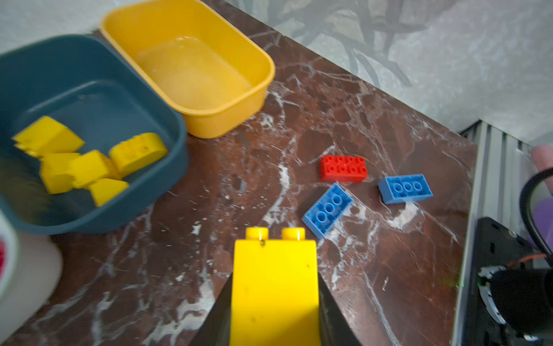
When swapping the yellow lego at (139, 152) and the red lego at (340, 168), which object travels toward the left of the frame: the red lego at (340, 168) or the yellow lego at (139, 152)?
the red lego
Going straight to the yellow lego at (139, 152) from the red lego at (340, 168), does the wrist move toward the image's right or left side?
left
Suppose you tipped the photo onto its side so its top edge faced right. Which of the blue lego at (331, 206) or the yellow lego at (139, 152) would sit nearer the right edge?
the yellow lego
